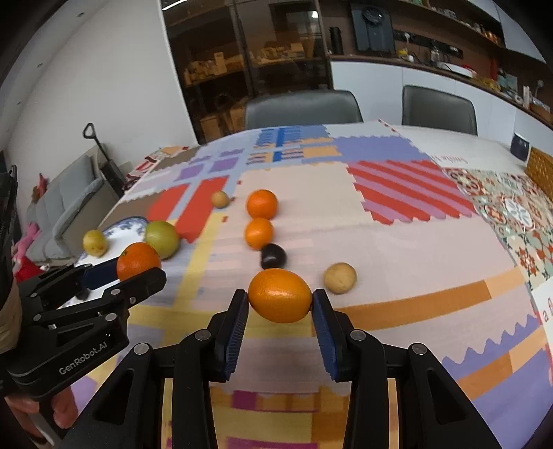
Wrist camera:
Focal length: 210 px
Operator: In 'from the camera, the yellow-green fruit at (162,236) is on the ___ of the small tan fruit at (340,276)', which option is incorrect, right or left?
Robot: Right.
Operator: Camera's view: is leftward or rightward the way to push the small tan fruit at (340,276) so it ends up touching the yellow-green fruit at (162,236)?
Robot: Leftward.
